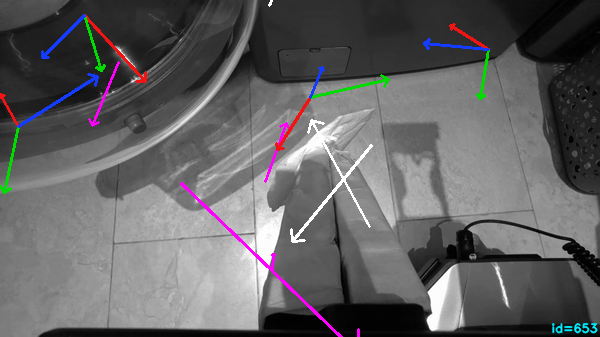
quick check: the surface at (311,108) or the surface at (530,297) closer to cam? The surface at (530,297).
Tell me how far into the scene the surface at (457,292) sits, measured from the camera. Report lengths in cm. 45.6 centimetres.
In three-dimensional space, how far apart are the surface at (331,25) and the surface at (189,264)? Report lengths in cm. 61.5 centimetres.
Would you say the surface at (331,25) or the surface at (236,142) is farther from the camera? The surface at (236,142).
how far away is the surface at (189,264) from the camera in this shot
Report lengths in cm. 71.1 centimetres.
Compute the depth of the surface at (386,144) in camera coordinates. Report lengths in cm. 78.1 centimetres.
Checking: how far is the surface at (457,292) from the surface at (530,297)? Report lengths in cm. 11.1 centimetres.
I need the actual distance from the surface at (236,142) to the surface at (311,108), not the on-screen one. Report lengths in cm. 21.6 centimetres.
